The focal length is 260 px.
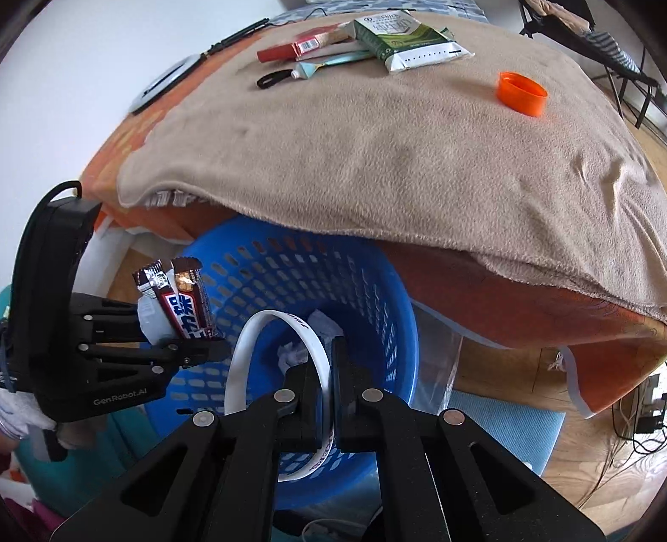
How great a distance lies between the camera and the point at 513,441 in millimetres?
272

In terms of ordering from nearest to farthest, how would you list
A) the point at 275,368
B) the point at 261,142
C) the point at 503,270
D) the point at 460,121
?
the point at 503,270, the point at 460,121, the point at 261,142, the point at 275,368

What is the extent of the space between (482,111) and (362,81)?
106 millimetres

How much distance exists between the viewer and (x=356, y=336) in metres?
0.377

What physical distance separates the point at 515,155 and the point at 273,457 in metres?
0.199

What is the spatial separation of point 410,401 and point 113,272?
92.3 centimetres

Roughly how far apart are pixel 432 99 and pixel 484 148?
0.062m

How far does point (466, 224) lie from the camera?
12.0 centimetres

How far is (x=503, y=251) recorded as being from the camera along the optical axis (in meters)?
0.108

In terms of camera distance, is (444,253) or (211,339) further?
(211,339)

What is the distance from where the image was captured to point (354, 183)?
0.144 m

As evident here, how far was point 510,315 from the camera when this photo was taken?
0.181 meters

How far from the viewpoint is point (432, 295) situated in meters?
0.234

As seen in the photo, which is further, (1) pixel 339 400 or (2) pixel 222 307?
(2) pixel 222 307

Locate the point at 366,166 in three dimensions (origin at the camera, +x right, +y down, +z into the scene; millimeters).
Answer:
(20, -62, 147)

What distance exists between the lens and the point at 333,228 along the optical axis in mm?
145

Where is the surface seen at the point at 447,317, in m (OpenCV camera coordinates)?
(0.125, 0.050, 0.264)
